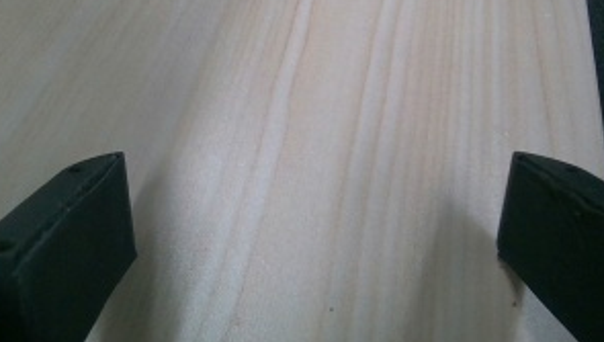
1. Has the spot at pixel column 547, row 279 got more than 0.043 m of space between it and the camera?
yes
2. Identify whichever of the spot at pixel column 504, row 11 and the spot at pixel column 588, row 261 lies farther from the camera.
the spot at pixel column 504, row 11
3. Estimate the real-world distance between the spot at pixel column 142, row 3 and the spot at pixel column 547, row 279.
roughly 0.126 m
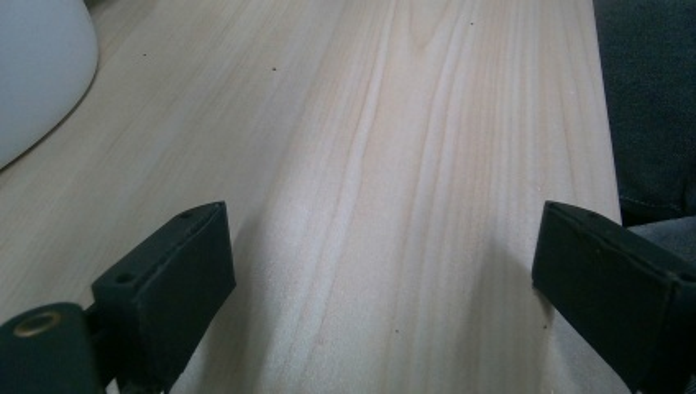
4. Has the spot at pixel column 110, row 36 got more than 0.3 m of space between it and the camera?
no
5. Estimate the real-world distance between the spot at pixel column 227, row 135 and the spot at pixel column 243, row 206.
roughly 0.029 m
